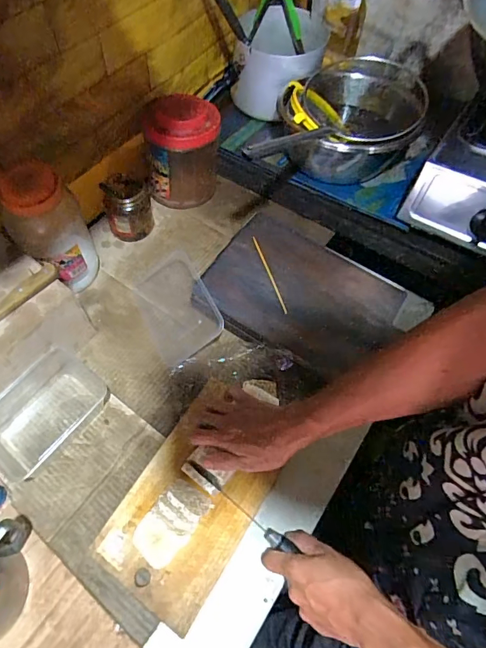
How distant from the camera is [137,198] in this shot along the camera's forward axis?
2.462ft

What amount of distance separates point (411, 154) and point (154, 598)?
0.876 meters

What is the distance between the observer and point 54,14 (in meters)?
0.562

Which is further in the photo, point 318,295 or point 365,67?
point 365,67

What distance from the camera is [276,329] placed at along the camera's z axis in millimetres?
682

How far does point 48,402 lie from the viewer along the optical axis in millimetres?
641

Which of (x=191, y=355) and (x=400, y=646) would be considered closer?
(x=400, y=646)

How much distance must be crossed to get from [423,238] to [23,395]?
705mm

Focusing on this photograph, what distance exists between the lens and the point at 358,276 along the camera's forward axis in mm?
747

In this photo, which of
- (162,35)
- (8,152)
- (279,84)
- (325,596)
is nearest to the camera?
(325,596)

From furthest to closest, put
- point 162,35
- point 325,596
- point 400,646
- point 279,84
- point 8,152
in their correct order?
1. point 279,84
2. point 162,35
3. point 8,152
4. point 325,596
5. point 400,646

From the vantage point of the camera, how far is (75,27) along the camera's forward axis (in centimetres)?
59.4

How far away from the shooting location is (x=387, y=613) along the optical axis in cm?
45.0

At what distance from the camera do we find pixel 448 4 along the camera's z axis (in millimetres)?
885

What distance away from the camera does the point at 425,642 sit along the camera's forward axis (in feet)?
1.364

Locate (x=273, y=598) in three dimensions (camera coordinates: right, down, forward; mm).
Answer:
(34, 336, 550)

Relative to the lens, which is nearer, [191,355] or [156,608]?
[156,608]

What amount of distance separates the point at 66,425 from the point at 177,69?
2.367 feet

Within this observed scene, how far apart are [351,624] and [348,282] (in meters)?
0.466

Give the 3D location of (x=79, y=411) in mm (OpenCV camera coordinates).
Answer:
(-259, 137, 651)

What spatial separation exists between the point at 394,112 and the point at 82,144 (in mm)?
595

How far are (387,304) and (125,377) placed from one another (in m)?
0.435

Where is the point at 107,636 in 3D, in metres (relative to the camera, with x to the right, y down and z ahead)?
(-0.163, 0.372, 0.508)
